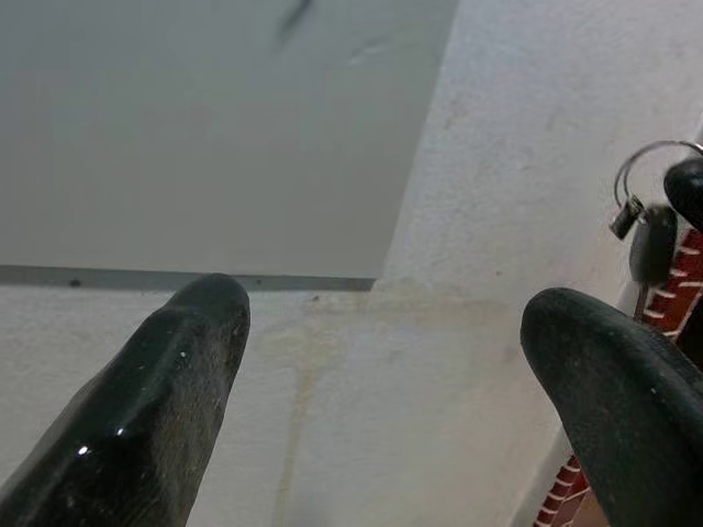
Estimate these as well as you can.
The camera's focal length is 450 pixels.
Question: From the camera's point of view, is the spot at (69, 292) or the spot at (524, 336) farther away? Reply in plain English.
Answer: It would be the spot at (69, 292).

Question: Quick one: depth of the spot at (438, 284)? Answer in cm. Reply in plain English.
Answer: The spot at (438, 284) sits about 29.0 cm away.

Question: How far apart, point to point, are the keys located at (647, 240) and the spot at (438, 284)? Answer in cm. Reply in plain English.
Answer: 13.0 cm

